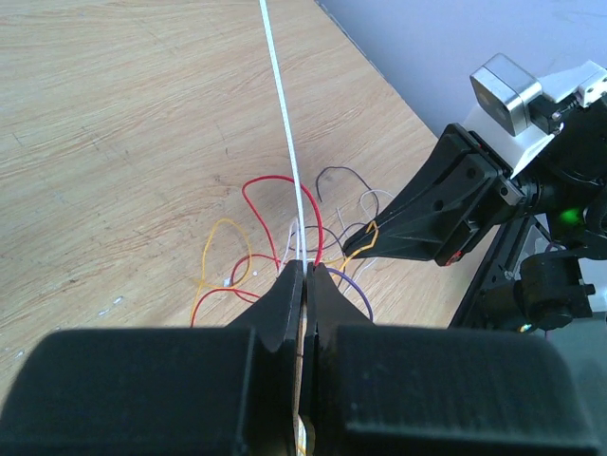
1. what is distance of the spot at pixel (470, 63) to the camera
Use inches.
around 27.2in
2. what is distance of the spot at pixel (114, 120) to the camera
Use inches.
around 16.4in
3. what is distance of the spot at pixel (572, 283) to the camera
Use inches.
around 17.4in
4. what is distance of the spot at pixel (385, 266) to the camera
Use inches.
around 20.4in
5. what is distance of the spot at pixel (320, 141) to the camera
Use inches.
around 22.1in
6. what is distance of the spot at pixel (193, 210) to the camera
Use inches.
around 16.4in
